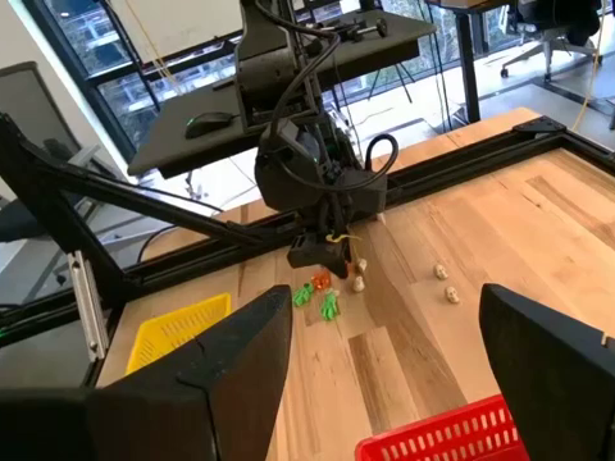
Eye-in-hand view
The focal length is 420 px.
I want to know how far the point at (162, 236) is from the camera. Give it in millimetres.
792 mm
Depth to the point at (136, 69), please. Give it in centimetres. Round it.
321 cm
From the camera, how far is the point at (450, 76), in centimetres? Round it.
323 cm
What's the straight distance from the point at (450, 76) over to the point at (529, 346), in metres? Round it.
3.57 m
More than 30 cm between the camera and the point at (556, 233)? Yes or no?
yes
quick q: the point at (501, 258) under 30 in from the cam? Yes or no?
yes
